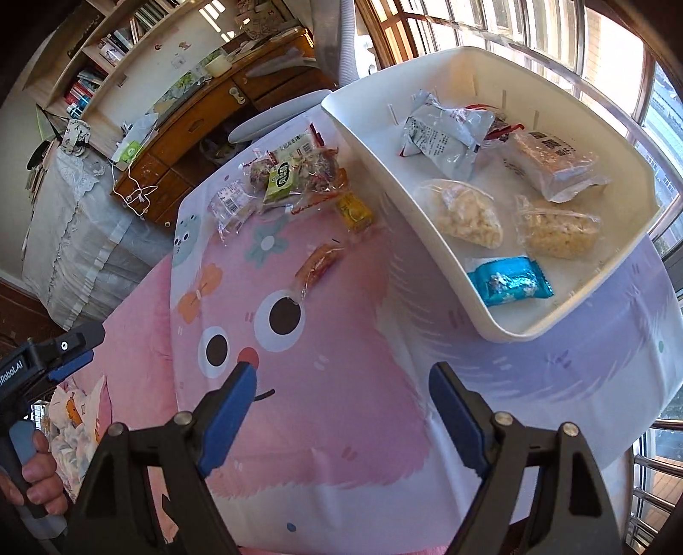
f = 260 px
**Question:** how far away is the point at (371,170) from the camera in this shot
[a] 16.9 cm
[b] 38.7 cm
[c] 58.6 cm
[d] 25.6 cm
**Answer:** [d] 25.6 cm

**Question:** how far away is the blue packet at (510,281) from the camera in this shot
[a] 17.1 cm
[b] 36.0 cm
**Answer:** [a] 17.1 cm

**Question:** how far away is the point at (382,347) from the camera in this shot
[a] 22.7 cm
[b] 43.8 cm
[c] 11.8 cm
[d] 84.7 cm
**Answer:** [a] 22.7 cm

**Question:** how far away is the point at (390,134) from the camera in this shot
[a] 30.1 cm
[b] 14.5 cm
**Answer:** [a] 30.1 cm

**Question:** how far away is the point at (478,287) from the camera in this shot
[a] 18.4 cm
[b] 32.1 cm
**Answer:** [a] 18.4 cm

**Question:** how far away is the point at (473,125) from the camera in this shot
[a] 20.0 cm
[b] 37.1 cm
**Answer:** [a] 20.0 cm

